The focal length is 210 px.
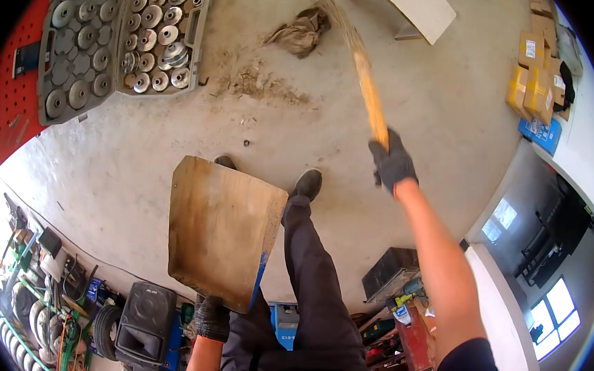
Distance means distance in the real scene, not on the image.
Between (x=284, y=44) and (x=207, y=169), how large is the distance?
479 mm

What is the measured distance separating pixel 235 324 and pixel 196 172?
39.2 centimetres

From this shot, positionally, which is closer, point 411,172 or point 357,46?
point 411,172

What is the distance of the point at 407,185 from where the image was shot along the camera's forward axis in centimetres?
34.7

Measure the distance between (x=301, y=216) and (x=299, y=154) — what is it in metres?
0.238

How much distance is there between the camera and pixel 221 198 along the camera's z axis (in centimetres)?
42.5

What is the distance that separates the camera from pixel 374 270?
4.186ft

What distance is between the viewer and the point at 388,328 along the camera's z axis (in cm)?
157.0

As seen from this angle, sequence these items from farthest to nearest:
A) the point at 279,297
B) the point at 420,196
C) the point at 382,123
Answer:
the point at 279,297, the point at 382,123, the point at 420,196

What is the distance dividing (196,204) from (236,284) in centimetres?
20.5

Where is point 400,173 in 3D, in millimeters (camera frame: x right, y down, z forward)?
(188, -23, 356)

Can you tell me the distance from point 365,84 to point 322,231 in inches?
30.63

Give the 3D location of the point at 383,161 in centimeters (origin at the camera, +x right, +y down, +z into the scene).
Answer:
(16.2, -4.6, 37.9)

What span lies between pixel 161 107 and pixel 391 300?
1.637m

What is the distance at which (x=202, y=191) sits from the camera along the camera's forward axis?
43.1 centimetres

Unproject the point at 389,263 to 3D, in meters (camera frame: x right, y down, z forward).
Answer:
(0.569, 0.474, 1.163)

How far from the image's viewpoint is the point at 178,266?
0.451 m

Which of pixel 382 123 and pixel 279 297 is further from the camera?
pixel 279 297

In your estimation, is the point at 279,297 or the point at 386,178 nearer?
the point at 386,178

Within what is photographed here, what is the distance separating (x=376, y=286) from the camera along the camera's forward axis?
3.940 ft

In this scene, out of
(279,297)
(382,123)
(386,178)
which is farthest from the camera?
(279,297)

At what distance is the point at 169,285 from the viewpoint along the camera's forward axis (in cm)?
129.3

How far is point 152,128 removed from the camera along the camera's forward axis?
689mm
